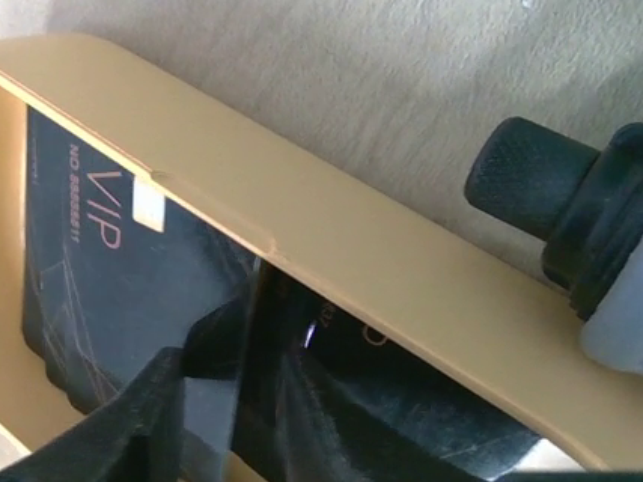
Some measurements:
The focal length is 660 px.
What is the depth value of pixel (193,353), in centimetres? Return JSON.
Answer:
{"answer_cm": 14.8}
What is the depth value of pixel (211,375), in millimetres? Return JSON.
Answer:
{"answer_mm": 149}
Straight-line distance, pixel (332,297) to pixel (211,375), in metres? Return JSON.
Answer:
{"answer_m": 0.063}
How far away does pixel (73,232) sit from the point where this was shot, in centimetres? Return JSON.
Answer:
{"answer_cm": 15.6}
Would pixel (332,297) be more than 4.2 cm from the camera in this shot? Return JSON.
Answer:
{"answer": true}
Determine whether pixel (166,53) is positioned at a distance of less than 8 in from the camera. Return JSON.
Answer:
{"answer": true}
